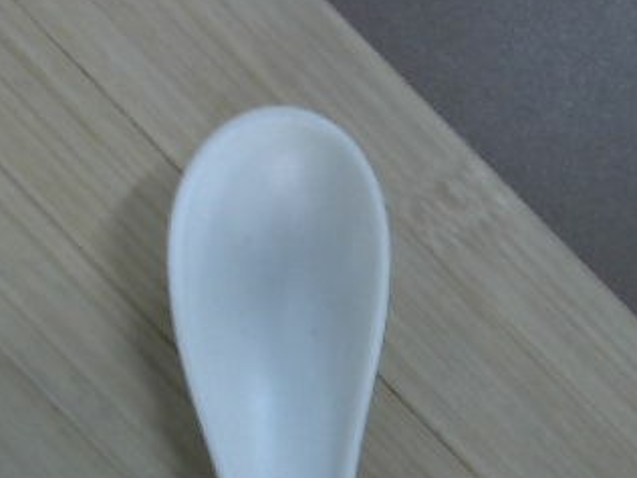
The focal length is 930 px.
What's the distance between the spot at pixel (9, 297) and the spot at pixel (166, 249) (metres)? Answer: 0.029
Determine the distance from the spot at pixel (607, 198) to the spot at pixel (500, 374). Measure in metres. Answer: 0.045
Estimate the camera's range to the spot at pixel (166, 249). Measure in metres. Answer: 0.164
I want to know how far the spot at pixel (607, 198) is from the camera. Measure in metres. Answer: 0.192
